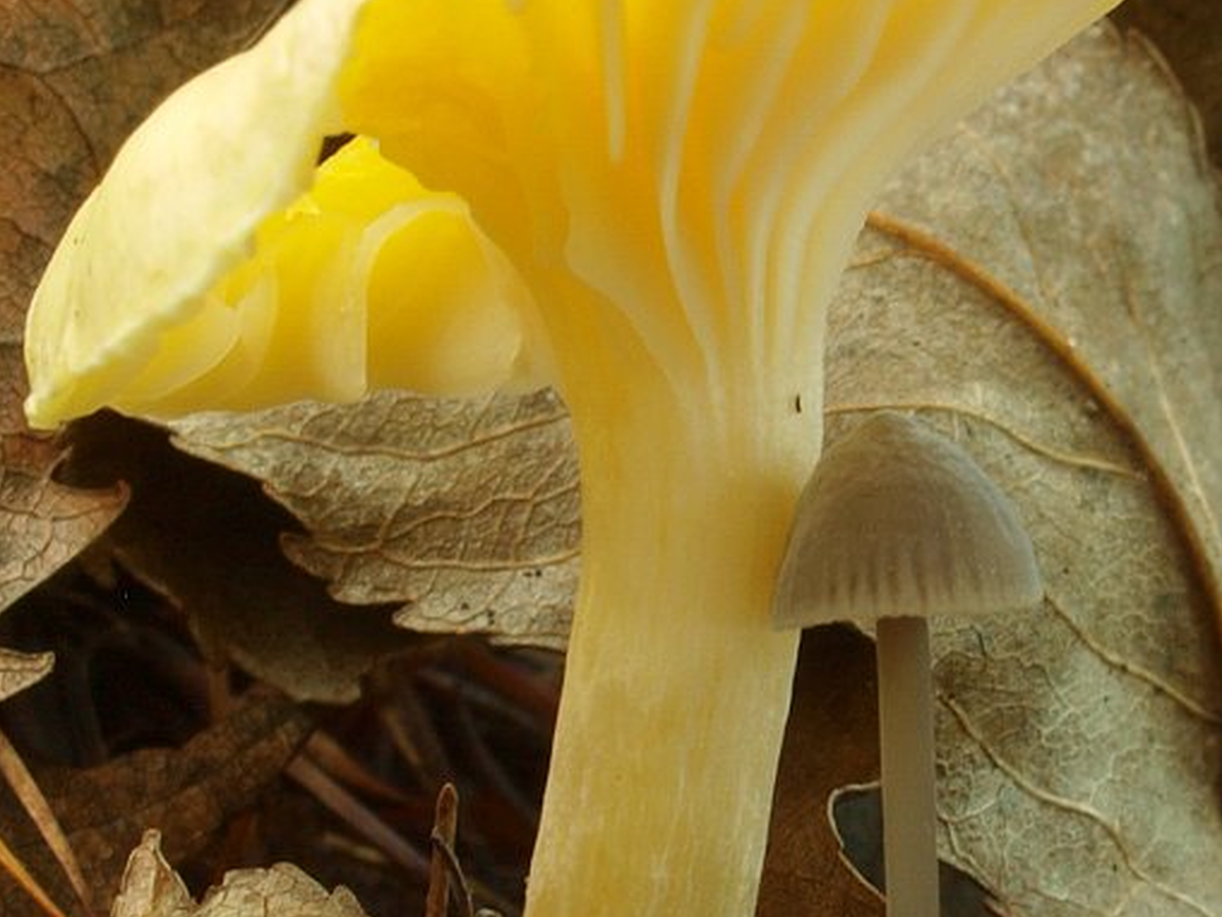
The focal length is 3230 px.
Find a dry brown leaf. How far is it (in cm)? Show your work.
Position in the image: (426, 502)
Opposite edges: (181, 426), (574, 555)
Apparent span = √((574 - 181)² + (555 - 426)²) = 414 px
Actual span ≈ 2.0 cm
Depth = focal length × actual span / apparent span = 3230 × 2.0 / 414 = 15.6 cm
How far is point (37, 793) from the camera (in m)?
0.15
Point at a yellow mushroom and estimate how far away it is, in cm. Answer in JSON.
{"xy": [642, 270], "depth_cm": 12.4}
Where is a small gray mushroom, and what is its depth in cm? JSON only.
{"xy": [894, 577], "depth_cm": 11.8}
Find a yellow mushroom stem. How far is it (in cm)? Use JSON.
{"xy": [668, 774], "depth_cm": 12.9}
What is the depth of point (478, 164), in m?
0.12
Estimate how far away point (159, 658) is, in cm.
17.3
